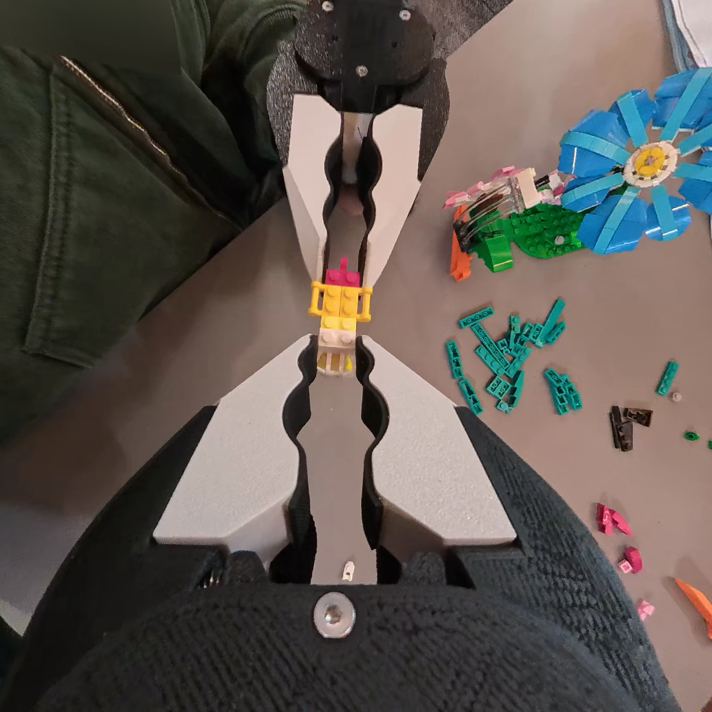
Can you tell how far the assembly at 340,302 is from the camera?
About 16.4 centimeters.
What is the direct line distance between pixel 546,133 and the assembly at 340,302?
About 32.0 centimeters.
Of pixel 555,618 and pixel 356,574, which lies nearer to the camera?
Pixel 555,618.
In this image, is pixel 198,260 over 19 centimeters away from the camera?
Yes.
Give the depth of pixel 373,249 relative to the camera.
About 16.9 centimeters.
